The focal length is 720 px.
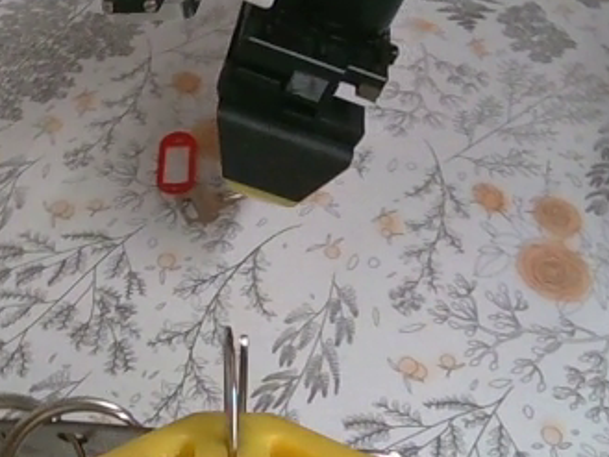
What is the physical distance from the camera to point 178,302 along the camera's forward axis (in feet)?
1.194

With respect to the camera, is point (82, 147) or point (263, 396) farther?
point (82, 147)

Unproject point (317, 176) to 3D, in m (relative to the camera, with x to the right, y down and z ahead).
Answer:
(0.005, -0.022, 0.308)

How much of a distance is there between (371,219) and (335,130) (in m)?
0.129

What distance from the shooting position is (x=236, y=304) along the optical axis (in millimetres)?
368

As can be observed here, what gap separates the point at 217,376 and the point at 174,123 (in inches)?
6.83

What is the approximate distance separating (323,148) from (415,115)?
0.197m

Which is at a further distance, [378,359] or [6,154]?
[6,154]

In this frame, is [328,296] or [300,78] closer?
[300,78]

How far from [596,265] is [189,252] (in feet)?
0.735

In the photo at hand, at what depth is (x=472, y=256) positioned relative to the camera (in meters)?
0.410

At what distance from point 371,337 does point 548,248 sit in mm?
124

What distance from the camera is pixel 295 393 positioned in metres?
0.344

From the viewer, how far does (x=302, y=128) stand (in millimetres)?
290

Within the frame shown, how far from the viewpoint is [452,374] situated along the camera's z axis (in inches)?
14.27

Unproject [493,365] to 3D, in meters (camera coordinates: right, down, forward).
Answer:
(0.091, 0.066, 0.369)

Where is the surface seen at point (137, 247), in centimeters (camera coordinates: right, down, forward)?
(-9.0, 1.0, 38.1)

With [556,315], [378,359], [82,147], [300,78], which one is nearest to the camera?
[300,78]

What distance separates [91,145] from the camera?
42.2 cm

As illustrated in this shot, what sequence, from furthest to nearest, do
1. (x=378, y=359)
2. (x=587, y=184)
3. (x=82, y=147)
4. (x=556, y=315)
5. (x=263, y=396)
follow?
(x=587, y=184), (x=82, y=147), (x=556, y=315), (x=378, y=359), (x=263, y=396)

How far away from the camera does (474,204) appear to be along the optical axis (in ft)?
1.425

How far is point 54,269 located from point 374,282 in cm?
16.8

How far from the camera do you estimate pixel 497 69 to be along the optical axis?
0.518 meters
